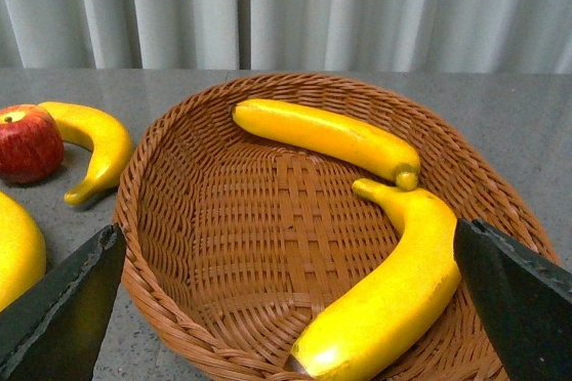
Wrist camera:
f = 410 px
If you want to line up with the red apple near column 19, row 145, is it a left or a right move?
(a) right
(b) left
(b)
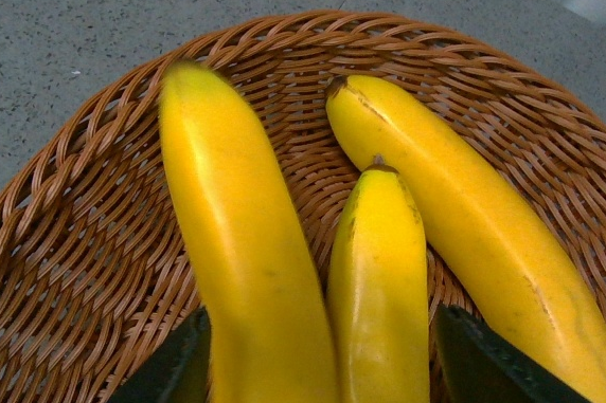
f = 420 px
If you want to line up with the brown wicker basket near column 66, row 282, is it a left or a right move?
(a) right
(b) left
(b)
